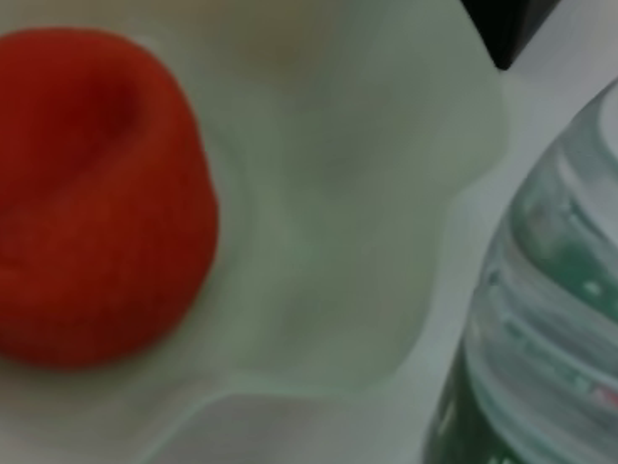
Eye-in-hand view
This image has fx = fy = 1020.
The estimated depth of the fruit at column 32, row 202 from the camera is 9.5 inches.
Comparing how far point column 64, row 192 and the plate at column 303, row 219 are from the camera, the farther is the plate at column 303, row 219.
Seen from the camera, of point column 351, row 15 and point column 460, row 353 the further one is point column 351, row 15.
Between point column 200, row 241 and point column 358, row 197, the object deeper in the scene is point column 358, row 197.
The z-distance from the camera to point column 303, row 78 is 12.8 inches.
